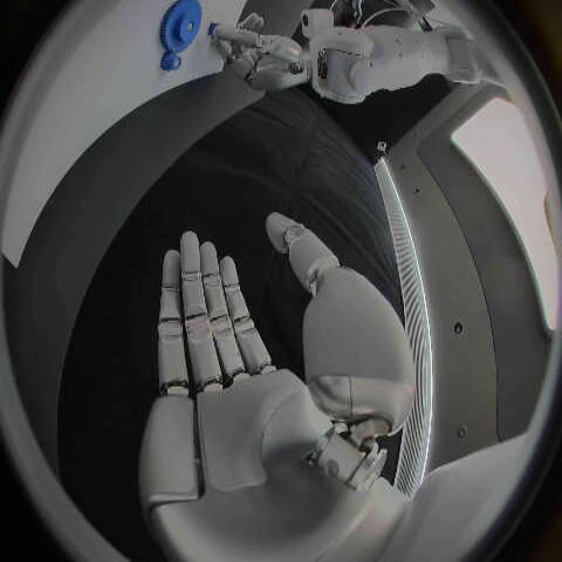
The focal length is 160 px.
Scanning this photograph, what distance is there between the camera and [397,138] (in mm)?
2087

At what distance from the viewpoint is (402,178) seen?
6.877 ft

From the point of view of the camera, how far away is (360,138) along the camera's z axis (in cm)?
229.2

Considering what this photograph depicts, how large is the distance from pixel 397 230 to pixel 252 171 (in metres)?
2.269

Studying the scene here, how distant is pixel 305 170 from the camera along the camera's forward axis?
43.29 inches

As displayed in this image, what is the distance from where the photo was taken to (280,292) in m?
0.677

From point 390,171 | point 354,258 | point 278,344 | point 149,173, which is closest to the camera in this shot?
point 149,173

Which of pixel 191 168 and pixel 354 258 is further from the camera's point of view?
pixel 354 258

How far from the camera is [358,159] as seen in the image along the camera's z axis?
2.036 metres

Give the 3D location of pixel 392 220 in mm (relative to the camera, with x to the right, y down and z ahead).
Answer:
(1792, -742, 1987)

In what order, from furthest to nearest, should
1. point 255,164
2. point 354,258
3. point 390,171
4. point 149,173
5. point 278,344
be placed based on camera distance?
1. point 390,171
2. point 354,258
3. point 255,164
4. point 278,344
5. point 149,173

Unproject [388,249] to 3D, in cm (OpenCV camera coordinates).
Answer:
(139.9, -30.8, 168.3)

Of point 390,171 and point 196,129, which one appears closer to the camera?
point 196,129

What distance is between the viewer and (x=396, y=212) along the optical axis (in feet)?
6.768

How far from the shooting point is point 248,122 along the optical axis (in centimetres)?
92.8

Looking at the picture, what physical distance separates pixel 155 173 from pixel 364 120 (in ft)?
10.943

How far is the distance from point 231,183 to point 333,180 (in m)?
1.025

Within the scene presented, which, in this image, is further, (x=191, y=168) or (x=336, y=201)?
(x=336, y=201)

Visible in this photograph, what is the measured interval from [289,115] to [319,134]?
41.5cm

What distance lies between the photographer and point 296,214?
90.1 centimetres

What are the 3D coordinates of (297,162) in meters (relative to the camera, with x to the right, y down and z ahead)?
(0.162, -0.731, 1.081)

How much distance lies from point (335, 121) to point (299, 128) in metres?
1.518

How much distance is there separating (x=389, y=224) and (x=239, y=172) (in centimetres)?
228.8
